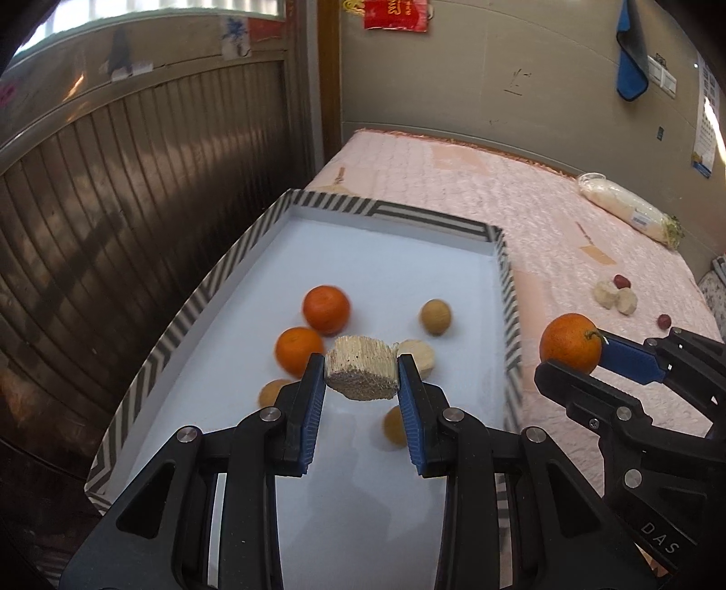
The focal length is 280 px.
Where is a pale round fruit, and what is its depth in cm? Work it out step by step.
Position in the image: (434, 314)
Endpoints: (428, 301), (444, 332)
Size in pixels = sqrt((444 - 428)**2 + (332 - 301)**2) = 35 px
Real size ~ 2.5 cm
Distance = focal length * real size / size in pixels = 280 * 2.5 / 35 = 20.0 cm
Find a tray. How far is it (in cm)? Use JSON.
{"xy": [361, 521], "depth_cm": 11.6}
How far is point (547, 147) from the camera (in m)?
0.577
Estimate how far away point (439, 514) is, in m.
0.117
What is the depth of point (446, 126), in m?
0.635
